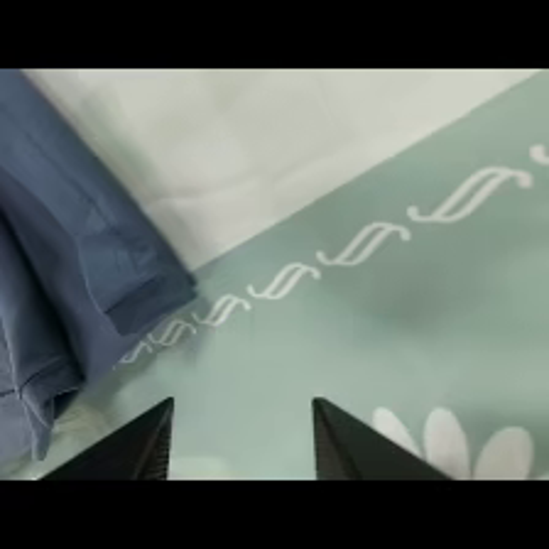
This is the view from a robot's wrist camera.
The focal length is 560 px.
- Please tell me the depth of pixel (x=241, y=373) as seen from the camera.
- 24.0 centimeters
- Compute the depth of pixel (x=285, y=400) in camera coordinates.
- 23.0 centimeters
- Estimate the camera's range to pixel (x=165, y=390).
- 28.4 centimeters
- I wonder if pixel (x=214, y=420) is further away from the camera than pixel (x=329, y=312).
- yes
